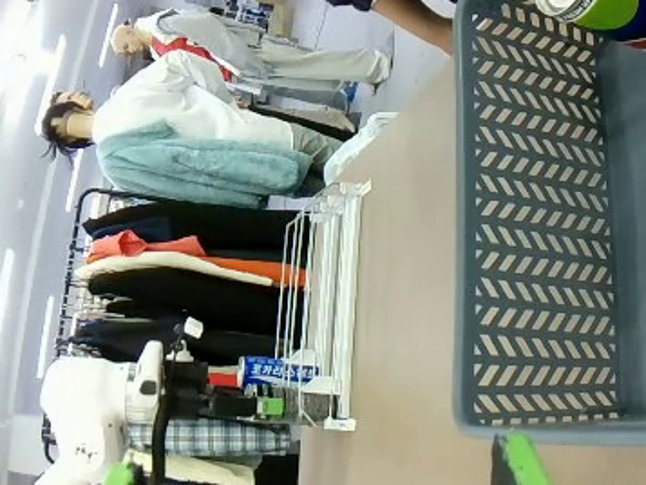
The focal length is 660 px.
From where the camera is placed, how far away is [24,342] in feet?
16.092

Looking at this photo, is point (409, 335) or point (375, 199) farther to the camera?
point (375, 199)

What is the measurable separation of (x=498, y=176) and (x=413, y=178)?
0.473 m

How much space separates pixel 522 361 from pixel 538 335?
0.82 inches

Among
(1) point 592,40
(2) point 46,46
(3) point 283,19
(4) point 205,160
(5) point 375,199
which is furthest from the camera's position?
(3) point 283,19

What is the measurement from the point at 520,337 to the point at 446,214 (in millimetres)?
380

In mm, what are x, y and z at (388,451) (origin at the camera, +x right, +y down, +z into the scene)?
(84, 271, 819)

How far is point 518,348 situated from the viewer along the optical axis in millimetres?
393

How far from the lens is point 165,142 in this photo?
2.161m

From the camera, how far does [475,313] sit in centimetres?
39.1

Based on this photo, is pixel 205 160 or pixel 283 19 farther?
pixel 283 19

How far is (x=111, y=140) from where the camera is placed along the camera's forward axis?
7.090 ft

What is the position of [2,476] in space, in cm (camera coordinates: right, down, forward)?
(-254.3, 185.6, 454.5)

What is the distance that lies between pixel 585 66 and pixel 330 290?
75.9 cm

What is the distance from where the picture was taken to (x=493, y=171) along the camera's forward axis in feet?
1.366

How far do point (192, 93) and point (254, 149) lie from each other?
0.294 meters

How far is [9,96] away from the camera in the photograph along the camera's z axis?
4166 mm

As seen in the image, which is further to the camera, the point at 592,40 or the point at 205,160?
the point at 205,160

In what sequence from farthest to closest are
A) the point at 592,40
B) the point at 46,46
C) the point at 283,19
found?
the point at 283,19 > the point at 46,46 > the point at 592,40

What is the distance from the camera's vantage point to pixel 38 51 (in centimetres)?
455.0

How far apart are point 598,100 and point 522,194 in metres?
0.123

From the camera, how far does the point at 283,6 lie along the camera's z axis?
214.34 inches

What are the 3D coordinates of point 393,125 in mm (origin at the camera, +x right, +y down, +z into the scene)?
(110, -182, 1007)
